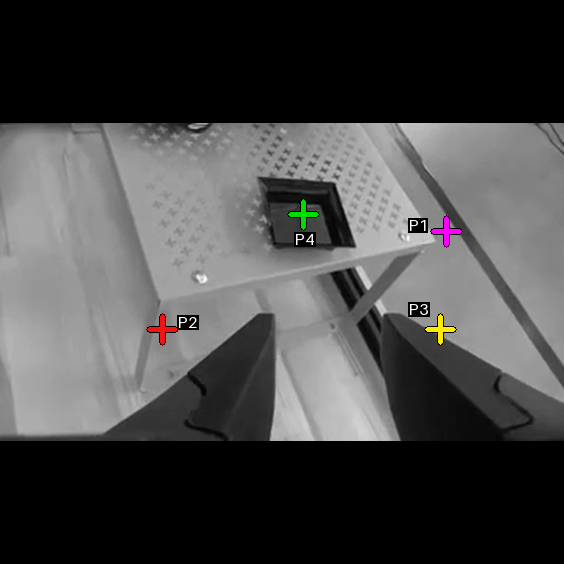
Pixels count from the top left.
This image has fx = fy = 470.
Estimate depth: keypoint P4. 13 inches
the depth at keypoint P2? 17 inches
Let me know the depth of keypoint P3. 67 inches
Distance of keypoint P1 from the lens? 79 inches
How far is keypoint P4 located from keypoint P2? 7 inches
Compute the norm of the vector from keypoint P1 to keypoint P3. 20 inches
